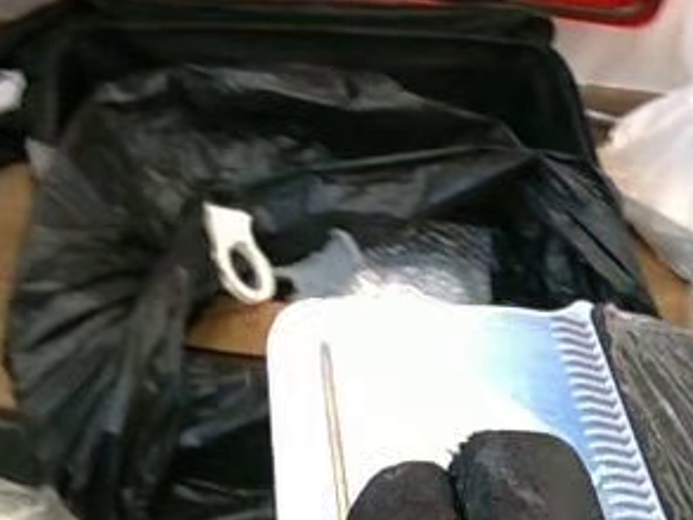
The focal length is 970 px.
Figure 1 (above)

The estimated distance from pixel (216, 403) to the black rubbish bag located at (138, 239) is 15.7 cm.
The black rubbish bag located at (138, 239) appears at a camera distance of 76.8 cm.
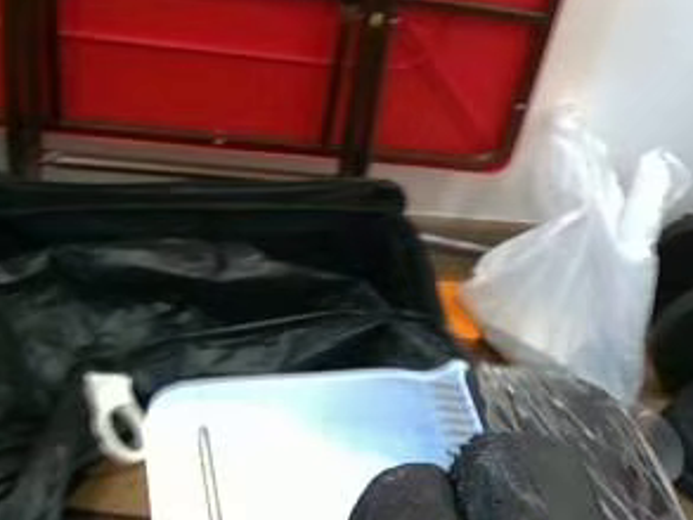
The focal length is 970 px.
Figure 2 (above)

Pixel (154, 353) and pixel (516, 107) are 58.3 cm apart.
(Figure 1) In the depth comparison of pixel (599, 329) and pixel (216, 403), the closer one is pixel (599, 329).
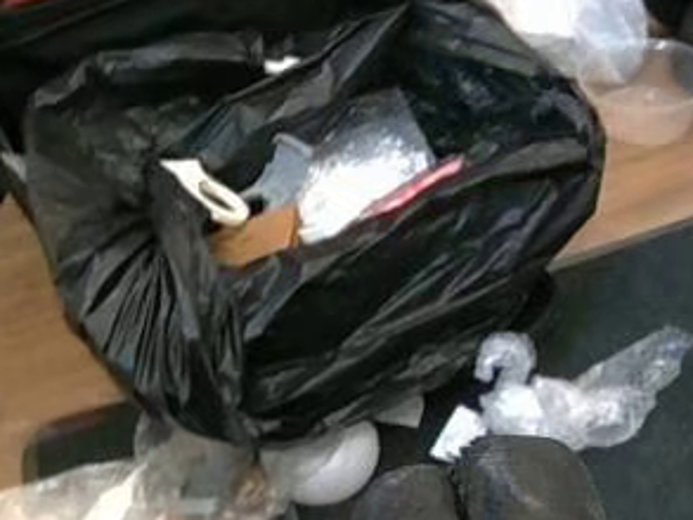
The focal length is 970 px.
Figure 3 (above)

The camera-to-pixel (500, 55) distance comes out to 91.2 cm.
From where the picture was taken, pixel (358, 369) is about 80.0 cm away.
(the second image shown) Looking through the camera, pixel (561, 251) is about 123.8 cm away.
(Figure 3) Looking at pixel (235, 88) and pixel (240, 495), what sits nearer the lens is pixel (240, 495).
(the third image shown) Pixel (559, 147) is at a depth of 84.0 cm.
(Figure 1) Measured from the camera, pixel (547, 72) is 90.7 cm away.
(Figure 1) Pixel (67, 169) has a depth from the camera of 74.6 cm.
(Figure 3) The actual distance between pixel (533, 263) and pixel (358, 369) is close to 18.9 cm.
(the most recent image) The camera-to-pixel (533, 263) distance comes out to 85.7 cm.
